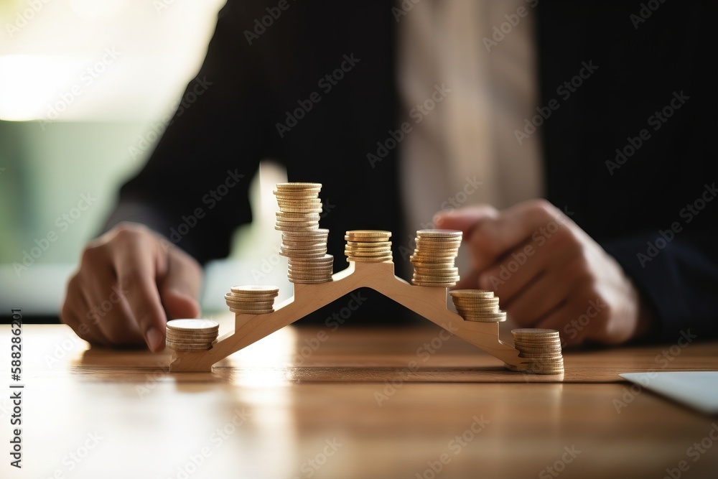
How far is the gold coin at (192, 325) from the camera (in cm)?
69.4
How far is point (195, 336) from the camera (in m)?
0.69
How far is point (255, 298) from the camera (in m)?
0.69
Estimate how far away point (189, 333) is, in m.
0.69
